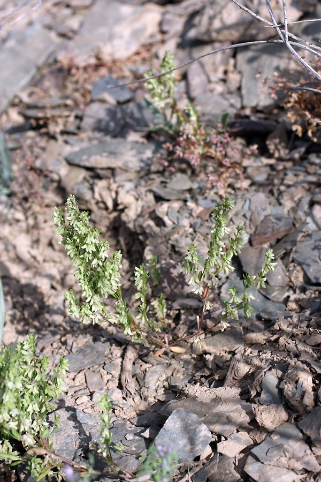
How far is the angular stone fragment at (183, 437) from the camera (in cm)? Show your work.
Edges: (165, 422), (205, 449)
True span ≈ 25.1 cm
Span in pixels = √((205 - 165)² + (449 - 422)²) = 48 px
Focal length ≈ 380 px
Depth = focal length · true span / span in pixels = 380 · 25.1 / 48 = 198.7 cm
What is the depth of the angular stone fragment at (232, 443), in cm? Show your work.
Edges: (218, 452), (247, 432)
True span ≈ 17.5 cm
Span in pixels = √((247 - 218)² + (452 - 432)²) = 35 px
Depth = focal length · true span / span in pixels = 380 · 17.5 / 35 = 190.0 cm
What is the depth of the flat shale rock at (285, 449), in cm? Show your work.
Edges: (278, 426), (318, 471)
True span ≈ 28.6 cm
Span in pixels = √((318 - 278)² + (471 - 426)²) = 60 px
Depth = focal length · true span / span in pixels = 380 · 28.6 / 60 = 181.1 cm
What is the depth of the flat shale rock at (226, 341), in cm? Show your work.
Edges: (204, 342), (243, 337)
True span ≈ 25.3 cm
Span in pixels = √((243 - 204)² + (342 - 337)²) = 39 px
Depth = focal length · true span / span in pixels = 380 · 25.3 / 39 = 246.5 cm
